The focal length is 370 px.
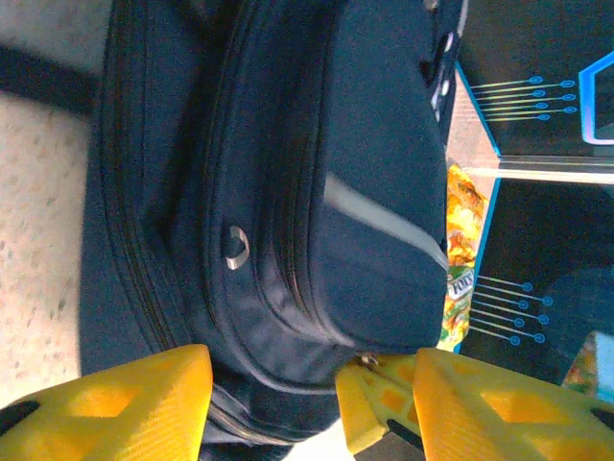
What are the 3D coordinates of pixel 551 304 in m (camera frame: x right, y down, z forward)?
(0.478, 0.147, 0.724)

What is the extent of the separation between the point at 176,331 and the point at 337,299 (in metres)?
0.07

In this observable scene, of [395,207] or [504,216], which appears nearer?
[395,207]

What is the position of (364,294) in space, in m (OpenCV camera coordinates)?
(0.026, 0.030, 0.173)

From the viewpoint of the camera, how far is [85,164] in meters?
0.20

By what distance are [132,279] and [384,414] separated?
123mm

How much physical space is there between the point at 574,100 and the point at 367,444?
0.64 metres

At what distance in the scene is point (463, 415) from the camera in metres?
0.07

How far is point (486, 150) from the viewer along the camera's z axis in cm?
70.5

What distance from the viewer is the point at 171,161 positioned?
149 millimetres

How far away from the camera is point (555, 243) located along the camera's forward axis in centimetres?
74.4

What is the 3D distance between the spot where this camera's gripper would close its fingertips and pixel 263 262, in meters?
0.07

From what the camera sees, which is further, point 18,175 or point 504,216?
point 504,216

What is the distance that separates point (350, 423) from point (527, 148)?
2.506 feet

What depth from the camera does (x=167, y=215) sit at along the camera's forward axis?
0.484 feet

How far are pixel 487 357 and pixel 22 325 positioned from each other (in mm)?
806

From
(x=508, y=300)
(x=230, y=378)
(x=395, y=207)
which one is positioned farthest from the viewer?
(x=508, y=300)

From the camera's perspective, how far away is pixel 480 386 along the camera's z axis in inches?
2.75

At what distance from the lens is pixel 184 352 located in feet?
0.28

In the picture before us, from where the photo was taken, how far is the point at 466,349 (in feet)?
2.60

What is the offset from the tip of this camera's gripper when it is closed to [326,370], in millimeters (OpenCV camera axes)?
(9, 38, 100)

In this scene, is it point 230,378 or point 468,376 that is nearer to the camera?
point 468,376

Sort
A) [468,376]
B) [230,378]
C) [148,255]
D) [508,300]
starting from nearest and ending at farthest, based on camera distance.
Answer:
[468,376] → [148,255] → [230,378] → [508,300]

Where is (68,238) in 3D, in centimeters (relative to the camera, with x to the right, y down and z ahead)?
(-12.5, 0.5, 19.4)

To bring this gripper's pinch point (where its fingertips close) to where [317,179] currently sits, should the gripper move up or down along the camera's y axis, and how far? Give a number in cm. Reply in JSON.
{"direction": "up", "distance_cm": 5.4}

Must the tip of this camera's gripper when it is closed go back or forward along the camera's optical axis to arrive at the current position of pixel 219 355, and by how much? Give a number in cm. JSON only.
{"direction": "forward", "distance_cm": 6.3}

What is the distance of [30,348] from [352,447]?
16.9 cm
